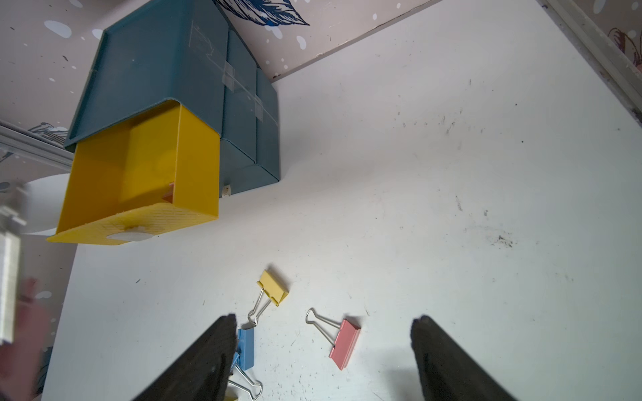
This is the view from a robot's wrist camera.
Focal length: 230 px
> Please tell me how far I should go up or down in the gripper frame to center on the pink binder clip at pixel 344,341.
The gripper should go 20.9 cm down.
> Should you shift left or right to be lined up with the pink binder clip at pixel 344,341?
My answer: right.
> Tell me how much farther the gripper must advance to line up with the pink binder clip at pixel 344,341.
Around 12.9 cm to go.
